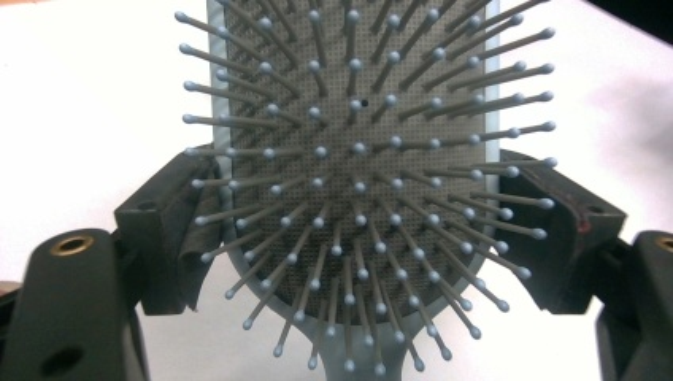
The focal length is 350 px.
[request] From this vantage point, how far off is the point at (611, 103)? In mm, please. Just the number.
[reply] 327
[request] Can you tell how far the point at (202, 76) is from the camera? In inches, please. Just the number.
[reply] 10.5
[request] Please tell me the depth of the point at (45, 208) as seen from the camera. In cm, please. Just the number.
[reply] 18.4
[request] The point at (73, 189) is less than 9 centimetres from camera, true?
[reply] no
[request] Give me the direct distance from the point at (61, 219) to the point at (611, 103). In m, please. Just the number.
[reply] 0.446
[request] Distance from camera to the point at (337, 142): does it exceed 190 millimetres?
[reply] no
